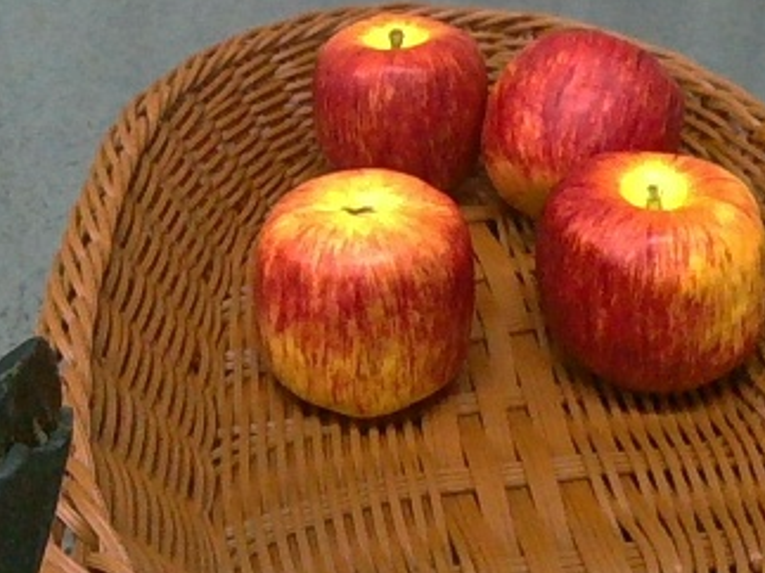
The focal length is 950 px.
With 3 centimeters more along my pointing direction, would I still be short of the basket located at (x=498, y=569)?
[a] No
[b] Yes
[b]
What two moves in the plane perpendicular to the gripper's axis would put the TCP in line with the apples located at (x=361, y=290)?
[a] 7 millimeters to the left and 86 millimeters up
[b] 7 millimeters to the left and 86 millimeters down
[b]
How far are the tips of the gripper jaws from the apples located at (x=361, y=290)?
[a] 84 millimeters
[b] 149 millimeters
[b]
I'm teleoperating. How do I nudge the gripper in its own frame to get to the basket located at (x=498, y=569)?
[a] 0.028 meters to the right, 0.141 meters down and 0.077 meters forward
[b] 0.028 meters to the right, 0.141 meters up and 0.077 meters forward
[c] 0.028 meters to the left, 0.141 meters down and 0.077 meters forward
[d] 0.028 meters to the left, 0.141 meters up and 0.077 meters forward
[a]
